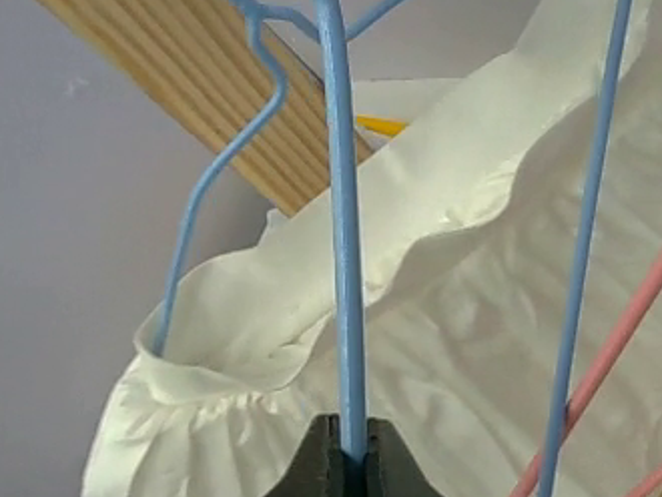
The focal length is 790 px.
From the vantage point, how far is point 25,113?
807 mm

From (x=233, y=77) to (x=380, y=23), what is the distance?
60.3 centimetres

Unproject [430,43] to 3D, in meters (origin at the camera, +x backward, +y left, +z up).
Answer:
(-0.866, -0.107, 0.218)

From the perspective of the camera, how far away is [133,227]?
0.907 meters

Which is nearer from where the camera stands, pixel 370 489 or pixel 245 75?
pixel 370 489

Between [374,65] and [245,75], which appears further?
[374,65]

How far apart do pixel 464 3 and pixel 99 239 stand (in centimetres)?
45.5

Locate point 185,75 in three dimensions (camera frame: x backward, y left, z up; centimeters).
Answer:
(-28.8, 5.1, 6.1)

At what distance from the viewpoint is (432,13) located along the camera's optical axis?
81.7 centimetres

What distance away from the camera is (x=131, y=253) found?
909mm

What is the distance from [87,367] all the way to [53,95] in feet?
0.962

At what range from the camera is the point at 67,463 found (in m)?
0.875

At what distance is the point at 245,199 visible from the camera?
101.9 centimetres

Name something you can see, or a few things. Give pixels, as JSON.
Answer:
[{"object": "blue hanger", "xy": [340, 207]}]

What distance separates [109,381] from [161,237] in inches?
7.00

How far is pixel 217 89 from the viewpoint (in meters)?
0.299

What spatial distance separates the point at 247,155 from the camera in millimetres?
317
